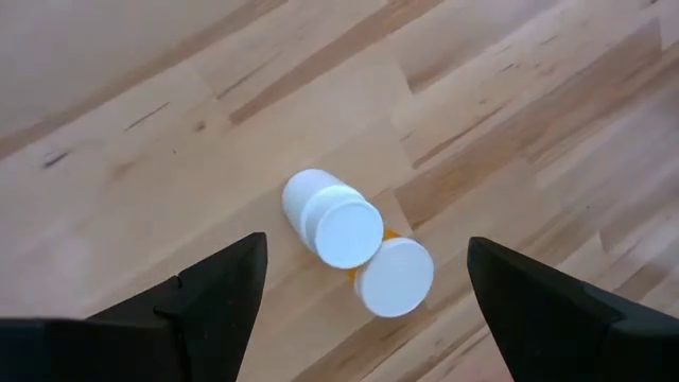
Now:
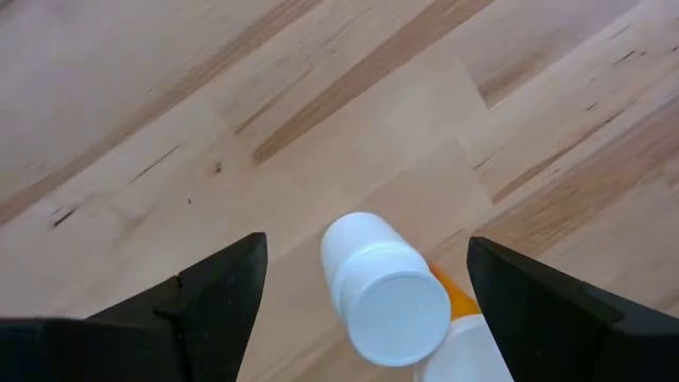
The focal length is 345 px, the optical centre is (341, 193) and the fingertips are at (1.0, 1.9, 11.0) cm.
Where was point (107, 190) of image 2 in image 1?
[99, 137]
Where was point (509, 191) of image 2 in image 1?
[425, 160]
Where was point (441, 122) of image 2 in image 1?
[379, 103]
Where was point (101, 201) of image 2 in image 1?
[92, 147]
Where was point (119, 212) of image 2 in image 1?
[109, 158]
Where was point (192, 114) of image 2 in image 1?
[180, 78]
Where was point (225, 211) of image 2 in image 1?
[205, 163]
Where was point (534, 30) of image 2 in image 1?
[449, 40]
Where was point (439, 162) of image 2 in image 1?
[376, 134]
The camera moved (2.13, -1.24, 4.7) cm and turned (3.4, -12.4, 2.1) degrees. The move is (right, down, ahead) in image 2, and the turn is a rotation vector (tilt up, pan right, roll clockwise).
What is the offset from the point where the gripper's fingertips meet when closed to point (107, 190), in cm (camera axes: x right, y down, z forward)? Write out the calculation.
In image 1: (99, 137)
Lens distortion: small
With the camera's turn undone = (99, 137) rotated by (-3.4, 12.4, -2.1) degrees = (197, 170)
Shift in x = 197 - 107 = 90 px
Pixels from centre = 197 - 341 = -144 px
Depth = (focal length × move right - pixels from centre × move ahead) / shift = (345 × 2.13 - (-144) × 4.7) / 90 = (734.85 - (-676.8)) / 90 = 1411.65 / 90 = 15.7 cm
Right of the camera ≈ -10.8 cm
Down from the camera ≈ -0.2 cm
From the fingertips = (right, down, depth) - fingertips = (-10.8, -0.2, 15.7) - (1.0, 1.9, 11.0) = (-11.8, -2.1, 4.7) cm
Between the fingers? no
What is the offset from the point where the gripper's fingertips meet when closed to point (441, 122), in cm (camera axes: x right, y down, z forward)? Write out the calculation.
In image 1: (379, 103)
Lens distortion: small
With the camera's turn undone = (379, 103) rotated by (-3.4, 12.4, -2.1) degrees = (453, 118)
Shift in x = 453 - 441 = 12 px
Pixels from centre = 453 - 341 = 112 px
Depth = (focal length × move right - pixels from centre × move ahead) / shift = (345 × 2.13 - 112 × 4.7) / 12 = (734.85 - 526.4) / 12 = 208.45 / 12 = 17.4 cm
Right of the camera = (x - centre x) × depth / focal length = (441 - 341) × 17.4 / 345 = 5.0 cm
Down from the camera = (y - centre y) × depth / focal length = (122 - 193) × 17.4 / 345 = -3.6 cm
From the fingertips = (right, down, depth) - fingertips = (5.0, -3.6, 17.4) - (1.0, 1.9, 11.0) = (4.0, -5.5, 6.4) cm
Between the fingers? no
